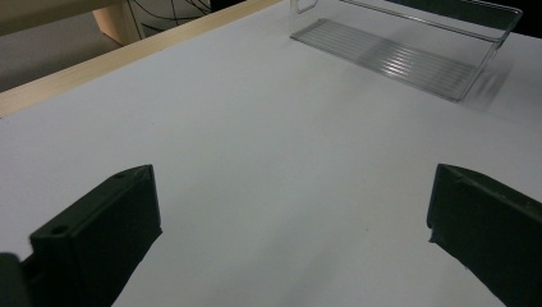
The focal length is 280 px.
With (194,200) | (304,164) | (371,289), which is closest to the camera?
(371,289)

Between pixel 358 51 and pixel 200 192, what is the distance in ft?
0.996

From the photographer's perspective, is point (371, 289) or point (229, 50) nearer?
point (371, 289)

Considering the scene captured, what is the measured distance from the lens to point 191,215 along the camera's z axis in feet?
0.721

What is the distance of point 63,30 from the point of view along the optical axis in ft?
6.016

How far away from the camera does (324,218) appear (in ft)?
0.722

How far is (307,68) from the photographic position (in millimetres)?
370

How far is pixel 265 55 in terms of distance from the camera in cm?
39.1

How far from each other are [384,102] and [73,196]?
1.063 ft

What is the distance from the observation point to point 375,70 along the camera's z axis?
1.207 feet

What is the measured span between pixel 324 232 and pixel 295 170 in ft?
0.205

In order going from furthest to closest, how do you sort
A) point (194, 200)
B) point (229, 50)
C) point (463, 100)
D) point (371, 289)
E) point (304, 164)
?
point (229, 50)
point (463, 100)
point (304, 164)
point (194, 200)
point (371, 289)

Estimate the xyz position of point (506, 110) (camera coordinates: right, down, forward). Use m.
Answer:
(0.267, -0.049, 0.311)

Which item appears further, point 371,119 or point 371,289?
point 371,119

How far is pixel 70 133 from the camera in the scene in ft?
0.916

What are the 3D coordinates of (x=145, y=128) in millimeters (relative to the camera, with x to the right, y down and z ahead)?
(-130, -26, 287)

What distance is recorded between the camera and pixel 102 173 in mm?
246

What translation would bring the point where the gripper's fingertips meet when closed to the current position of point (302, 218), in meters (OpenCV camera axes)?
(0.015, 0.044, 0.106)

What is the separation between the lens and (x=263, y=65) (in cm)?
37.3

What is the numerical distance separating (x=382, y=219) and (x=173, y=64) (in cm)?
31.8

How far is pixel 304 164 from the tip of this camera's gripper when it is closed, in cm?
14.5

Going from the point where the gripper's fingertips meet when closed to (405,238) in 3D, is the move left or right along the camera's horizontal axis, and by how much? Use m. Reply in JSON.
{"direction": "right", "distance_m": 0.093}

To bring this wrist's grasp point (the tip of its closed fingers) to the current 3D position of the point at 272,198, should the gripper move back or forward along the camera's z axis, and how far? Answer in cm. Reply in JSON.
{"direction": "forward", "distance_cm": 11.8}

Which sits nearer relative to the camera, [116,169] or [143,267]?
[143,267]

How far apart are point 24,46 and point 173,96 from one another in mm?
2011

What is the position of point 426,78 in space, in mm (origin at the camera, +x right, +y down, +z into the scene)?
(197, -95, 349)

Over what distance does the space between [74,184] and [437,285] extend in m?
0.293
